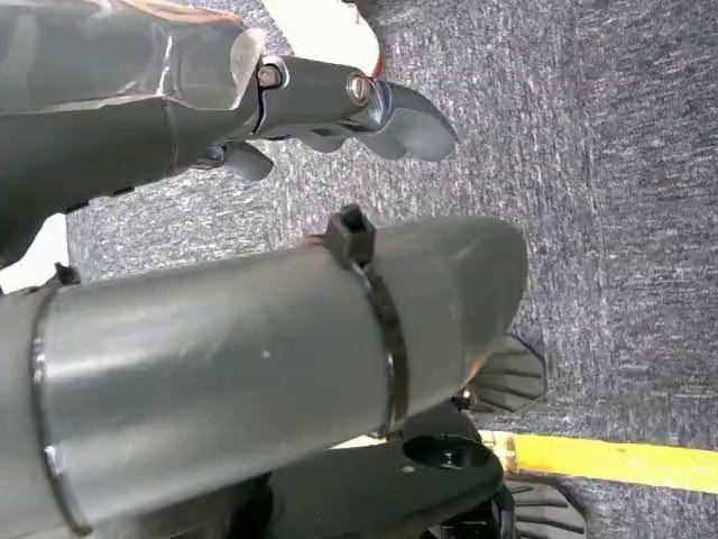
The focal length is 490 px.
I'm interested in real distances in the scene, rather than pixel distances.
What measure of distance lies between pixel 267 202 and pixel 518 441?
50.7cm

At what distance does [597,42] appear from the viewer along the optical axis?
1.837ft

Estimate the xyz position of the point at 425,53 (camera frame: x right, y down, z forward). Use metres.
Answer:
(0.088, -0.289, 0.659)

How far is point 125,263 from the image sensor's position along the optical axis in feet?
3.242

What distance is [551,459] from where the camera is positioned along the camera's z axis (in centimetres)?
58.8

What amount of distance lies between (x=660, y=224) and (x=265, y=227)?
540mm

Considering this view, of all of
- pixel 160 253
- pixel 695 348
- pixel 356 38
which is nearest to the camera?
pixel 695 348

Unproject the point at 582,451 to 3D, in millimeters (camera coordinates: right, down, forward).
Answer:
(253, 208, 572)

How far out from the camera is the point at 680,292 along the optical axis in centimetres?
52.7

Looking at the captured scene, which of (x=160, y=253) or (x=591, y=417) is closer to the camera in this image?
(x=591, y=417)

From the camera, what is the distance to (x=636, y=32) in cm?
54.2

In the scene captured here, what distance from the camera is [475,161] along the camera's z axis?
0.629 metres

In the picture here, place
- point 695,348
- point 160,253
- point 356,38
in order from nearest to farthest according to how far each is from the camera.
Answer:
point 695,348
point 356,38
point 160,253

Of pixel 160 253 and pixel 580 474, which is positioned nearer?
pixel 580 474

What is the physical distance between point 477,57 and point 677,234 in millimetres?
308

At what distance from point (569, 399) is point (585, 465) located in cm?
7.6

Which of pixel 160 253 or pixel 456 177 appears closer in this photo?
pixel 456 177

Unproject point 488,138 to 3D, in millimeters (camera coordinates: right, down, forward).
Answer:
(160, -163, 621)

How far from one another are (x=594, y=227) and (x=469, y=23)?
0.299m

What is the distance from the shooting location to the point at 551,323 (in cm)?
58.7

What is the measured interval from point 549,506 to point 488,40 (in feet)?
1.850

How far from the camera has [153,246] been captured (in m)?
0.943

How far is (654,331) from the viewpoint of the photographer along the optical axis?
0.538 metres
